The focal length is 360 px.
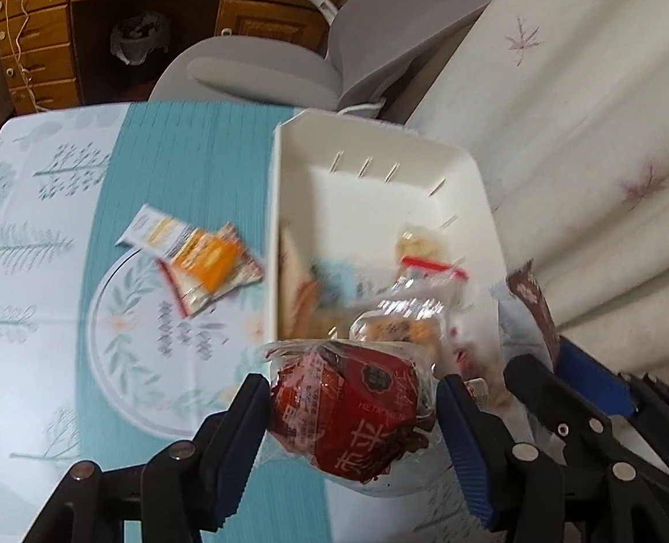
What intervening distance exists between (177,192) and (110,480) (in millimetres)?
355

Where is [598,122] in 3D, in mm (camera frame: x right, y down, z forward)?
(265, -157, 265)

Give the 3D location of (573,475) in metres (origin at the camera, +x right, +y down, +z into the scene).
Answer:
(0.059, 0.050, 0.062)

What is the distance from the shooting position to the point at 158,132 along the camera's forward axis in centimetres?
39.0

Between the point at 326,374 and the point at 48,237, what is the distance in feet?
1.217

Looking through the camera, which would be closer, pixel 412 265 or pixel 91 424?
pixel 91 424

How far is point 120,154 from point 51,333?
0.223m

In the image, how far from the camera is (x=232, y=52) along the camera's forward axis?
2.604 ft

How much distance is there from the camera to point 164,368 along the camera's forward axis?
0.292 meters

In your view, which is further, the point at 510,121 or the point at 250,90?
the point at 250,90

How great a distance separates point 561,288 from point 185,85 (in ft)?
2.740

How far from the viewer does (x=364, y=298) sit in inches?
13.69

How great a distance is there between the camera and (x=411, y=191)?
476 mm

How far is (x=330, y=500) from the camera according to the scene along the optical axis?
11.36 inches

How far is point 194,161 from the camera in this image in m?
0.389

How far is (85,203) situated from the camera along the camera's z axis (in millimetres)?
324

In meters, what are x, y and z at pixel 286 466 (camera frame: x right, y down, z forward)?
(-0.046, 0.179, 0.291)

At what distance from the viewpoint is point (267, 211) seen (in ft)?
1.283

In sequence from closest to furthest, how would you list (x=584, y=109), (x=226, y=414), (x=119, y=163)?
(x=226, y=414)
(x=584, y=109)
(x=119, y=163)

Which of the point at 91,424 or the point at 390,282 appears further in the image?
the point at 390,282

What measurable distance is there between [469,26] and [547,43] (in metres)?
0.135

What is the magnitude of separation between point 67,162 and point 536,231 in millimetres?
557

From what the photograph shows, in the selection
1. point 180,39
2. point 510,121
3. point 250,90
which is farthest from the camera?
point 180,39
